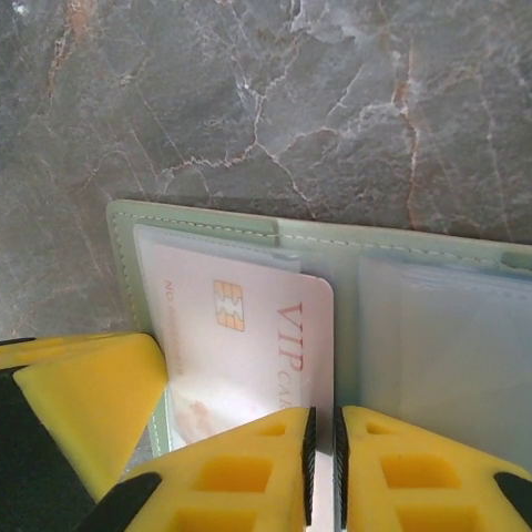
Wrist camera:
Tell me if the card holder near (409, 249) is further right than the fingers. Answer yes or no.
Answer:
yes
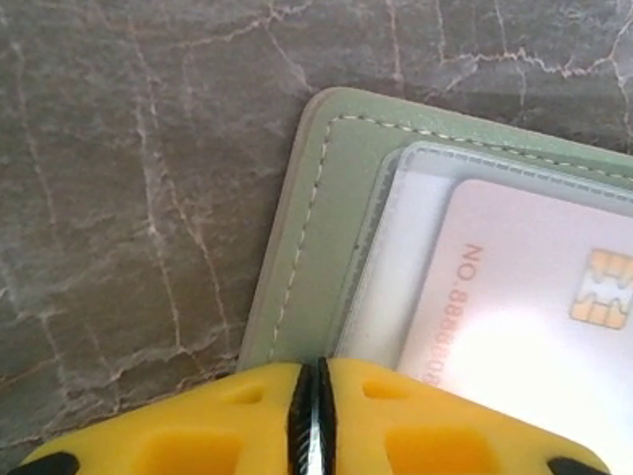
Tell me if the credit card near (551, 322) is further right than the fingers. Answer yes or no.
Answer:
yes
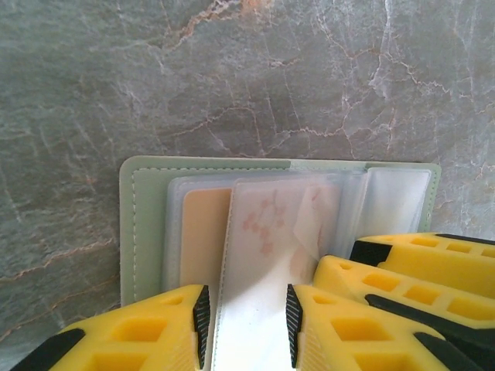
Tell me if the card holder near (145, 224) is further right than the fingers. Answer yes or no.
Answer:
no
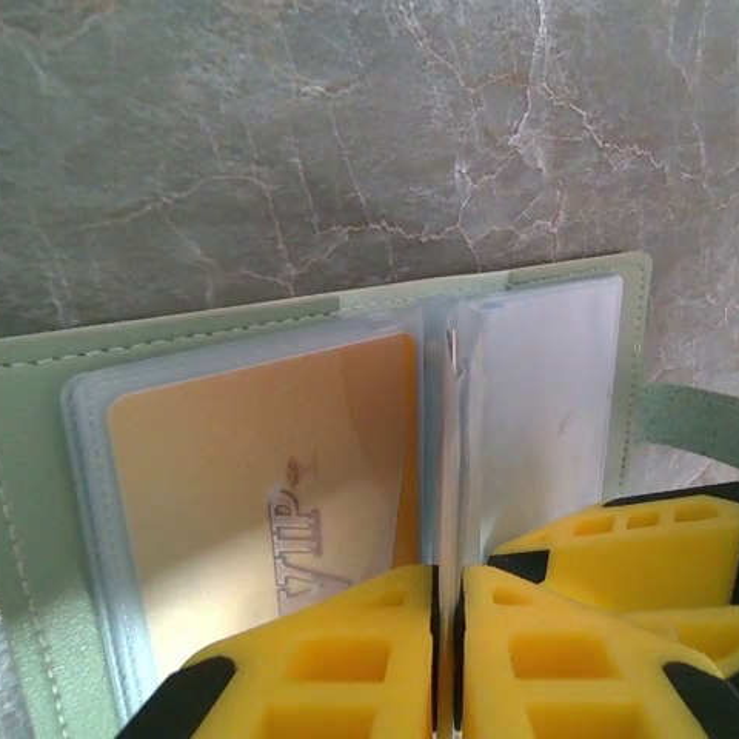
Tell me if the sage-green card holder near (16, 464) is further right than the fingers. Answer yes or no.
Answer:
no
